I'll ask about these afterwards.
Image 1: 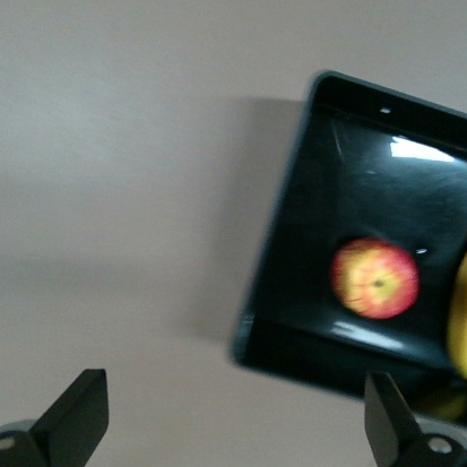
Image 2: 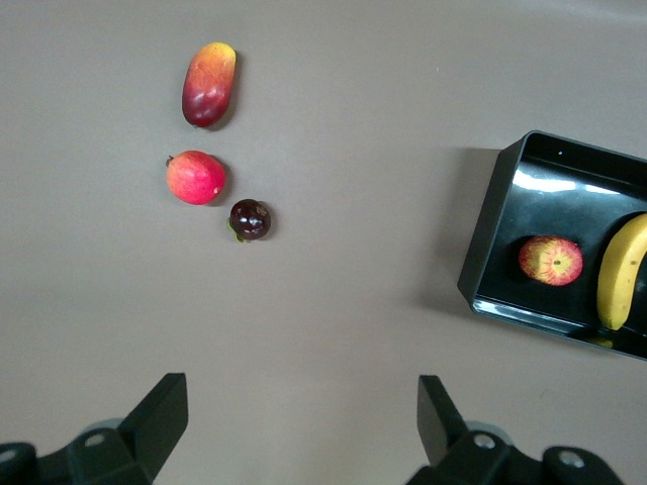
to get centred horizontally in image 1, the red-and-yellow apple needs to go left.
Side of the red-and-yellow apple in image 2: right.
